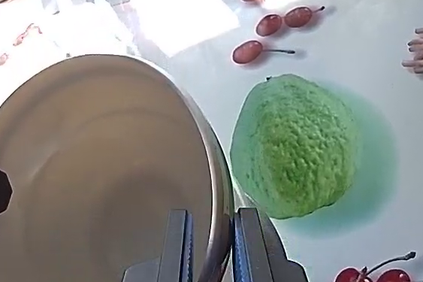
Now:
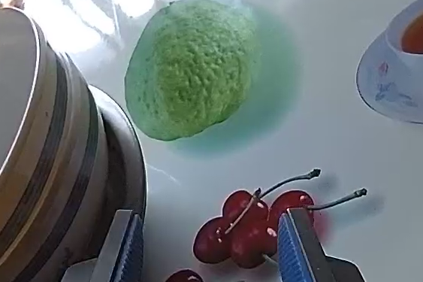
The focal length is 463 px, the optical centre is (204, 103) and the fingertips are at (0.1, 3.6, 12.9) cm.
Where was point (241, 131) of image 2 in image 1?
[347, 217]
